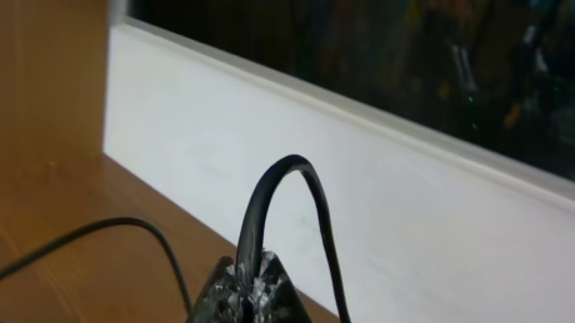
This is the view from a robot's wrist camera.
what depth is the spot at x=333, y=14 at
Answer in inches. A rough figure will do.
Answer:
roughly 27 in
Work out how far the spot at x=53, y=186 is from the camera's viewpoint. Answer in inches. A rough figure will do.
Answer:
roughly 35 in
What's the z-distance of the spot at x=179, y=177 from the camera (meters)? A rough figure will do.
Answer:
roughly 0.93 m
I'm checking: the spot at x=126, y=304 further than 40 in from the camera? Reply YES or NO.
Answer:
NO
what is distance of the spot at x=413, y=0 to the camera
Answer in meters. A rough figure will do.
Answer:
roughly 0.61 m
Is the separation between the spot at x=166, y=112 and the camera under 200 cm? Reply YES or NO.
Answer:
YES
